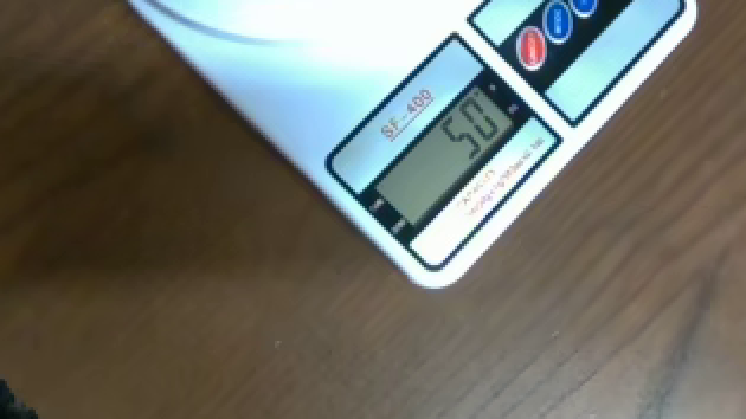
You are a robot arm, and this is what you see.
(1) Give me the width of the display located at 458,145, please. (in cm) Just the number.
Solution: 2.0
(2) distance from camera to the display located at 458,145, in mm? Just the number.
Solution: 271
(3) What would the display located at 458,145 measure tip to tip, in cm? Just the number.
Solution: 5.1
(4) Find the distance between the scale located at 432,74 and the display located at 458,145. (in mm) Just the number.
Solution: 27
